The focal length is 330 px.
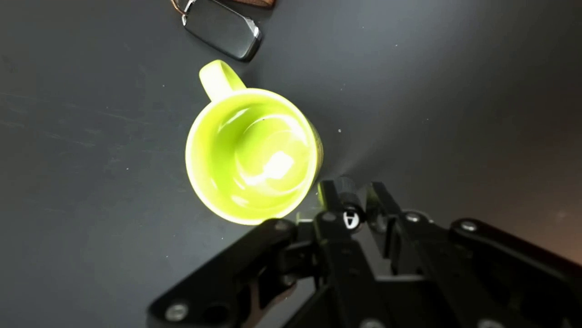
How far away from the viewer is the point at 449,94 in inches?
11.14

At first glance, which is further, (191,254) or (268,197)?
(191,254)

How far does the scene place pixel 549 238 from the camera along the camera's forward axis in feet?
0.917

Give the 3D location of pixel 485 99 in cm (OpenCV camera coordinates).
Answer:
(16.1, -5.5, 27.9)

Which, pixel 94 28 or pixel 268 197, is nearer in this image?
pixel 268 197

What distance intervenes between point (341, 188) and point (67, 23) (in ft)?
1.069

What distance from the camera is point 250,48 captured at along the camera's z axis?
0.968 ft

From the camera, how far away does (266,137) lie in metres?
0.302

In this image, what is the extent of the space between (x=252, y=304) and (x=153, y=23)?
303 millimetres

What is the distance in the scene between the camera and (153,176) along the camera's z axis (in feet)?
1.077

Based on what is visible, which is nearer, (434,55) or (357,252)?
(357,252)

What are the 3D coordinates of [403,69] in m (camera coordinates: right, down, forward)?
(0.096, -0.083, 0.287)

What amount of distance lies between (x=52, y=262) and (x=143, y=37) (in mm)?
252

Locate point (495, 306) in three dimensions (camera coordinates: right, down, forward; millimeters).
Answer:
(46, 32, 75)

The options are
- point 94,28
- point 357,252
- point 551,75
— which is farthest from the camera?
point 94,28

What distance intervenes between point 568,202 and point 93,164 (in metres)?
0.434

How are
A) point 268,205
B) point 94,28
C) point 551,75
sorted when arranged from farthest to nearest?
point 94,28 → point 551,75 → point 268,205

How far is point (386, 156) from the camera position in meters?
0.294

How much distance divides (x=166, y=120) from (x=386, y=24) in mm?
220

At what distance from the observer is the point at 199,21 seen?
0.299 m

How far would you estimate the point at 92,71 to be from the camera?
1.084 feet

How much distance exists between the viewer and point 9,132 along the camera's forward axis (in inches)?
13.75

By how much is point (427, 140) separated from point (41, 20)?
392mm
